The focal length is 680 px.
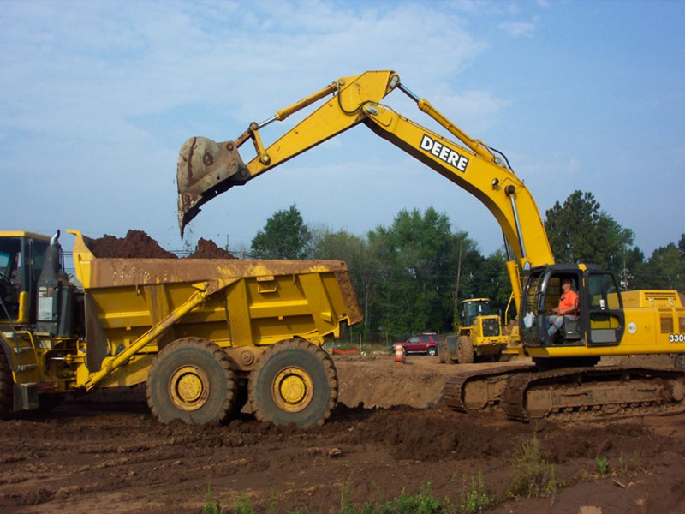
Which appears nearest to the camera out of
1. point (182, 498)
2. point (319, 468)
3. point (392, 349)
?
point (182, 498)

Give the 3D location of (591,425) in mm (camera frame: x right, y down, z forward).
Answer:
(3745, 2533, 10188)

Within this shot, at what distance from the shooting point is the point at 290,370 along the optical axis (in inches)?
363

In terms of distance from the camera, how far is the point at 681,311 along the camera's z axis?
11.1 metres

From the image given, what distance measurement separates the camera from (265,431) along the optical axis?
886 cm

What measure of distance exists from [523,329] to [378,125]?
157 inches

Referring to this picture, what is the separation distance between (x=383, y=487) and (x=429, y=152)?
6210 millimetres

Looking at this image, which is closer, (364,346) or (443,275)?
(364,346)

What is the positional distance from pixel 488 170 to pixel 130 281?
19.4 feet

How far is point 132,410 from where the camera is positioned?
11.2 meters

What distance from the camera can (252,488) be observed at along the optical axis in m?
6.33

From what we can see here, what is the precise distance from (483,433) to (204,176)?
526 centimetres

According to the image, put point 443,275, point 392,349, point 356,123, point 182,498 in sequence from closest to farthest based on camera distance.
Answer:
point 182,498
point 356,123
point 392,349
point 443,275

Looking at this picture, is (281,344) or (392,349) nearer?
(281,344)

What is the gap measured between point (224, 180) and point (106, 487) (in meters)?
4.91

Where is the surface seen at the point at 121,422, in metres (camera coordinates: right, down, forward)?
(-3.19, 2.39, 9.75)

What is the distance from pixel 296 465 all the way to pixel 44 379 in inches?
174

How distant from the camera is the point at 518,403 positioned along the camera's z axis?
32.6 ft

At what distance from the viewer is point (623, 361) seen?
1485 centimetres

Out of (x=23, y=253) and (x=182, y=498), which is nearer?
(x=182, y=498)

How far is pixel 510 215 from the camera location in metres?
11.2

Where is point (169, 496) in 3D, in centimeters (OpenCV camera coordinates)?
(-154, 213, 601)

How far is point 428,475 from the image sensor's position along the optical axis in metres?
6.77
